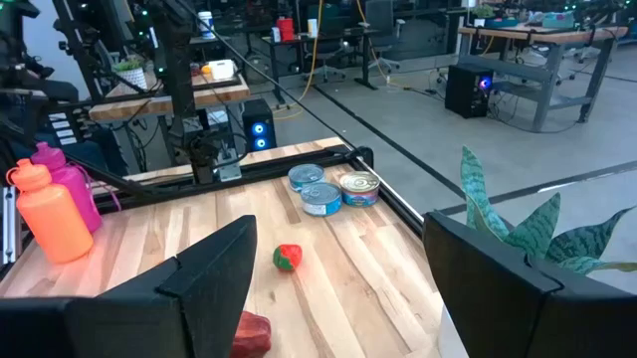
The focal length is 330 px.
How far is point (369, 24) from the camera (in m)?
4.780
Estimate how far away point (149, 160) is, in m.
2.242
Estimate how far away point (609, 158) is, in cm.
253.7
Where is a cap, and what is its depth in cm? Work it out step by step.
Position in the image: (30, 175)
Edges: (18, 166), (41, 187)
Apparent size = sqrt((41 - 18)**2 + (187 - 166)**2) = 31 px
Actual size ~ 4.9 cm
Distance = focal length * actual size / apparent size = 330 * 4.9 / 31 = 52.2 cm
